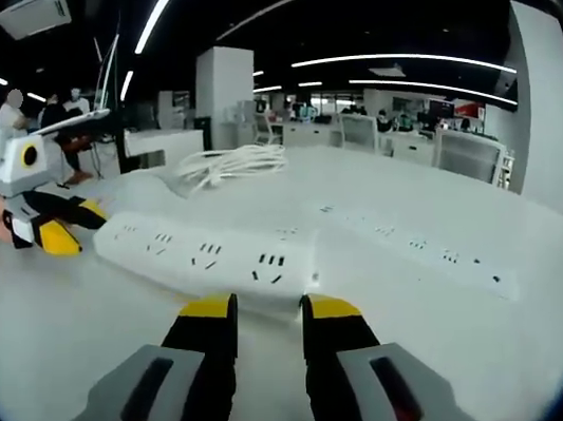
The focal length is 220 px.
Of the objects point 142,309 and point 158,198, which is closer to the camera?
point 142,309

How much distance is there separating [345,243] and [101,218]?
260 millimetres

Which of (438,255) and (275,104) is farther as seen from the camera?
(275,104)

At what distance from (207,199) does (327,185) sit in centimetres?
21.9

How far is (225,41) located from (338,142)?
10.370 feet

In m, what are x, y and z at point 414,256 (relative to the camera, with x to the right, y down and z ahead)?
(0.132, 0.047, 0.189)

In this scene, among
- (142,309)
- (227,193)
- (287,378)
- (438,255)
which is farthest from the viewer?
(227,193)

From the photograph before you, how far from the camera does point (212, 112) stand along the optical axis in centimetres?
356.2

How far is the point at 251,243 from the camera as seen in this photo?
15.6 cm

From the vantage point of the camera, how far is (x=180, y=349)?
6.3 centimetres

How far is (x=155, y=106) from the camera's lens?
13.281 ft

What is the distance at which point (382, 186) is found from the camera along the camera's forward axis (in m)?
0.417

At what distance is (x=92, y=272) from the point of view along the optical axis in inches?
5.60

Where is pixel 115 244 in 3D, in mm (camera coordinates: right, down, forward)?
(-149, 33, 159)

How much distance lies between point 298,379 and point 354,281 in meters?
0.094

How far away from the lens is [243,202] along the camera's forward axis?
1.047 ft

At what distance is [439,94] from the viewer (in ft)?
11.063

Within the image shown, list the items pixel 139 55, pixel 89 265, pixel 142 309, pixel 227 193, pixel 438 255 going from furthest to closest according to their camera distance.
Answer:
pixel 139 55 > pixel 227 193 > pixel 438 255 > pixel 89 265 > pixel 142 309

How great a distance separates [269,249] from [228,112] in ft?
13.429

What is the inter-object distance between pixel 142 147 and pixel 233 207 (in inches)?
64.99

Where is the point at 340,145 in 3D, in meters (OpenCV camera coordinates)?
(0.610, -0.664, 2.154)

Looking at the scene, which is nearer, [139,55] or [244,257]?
[244,257]

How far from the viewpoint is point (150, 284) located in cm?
14.6
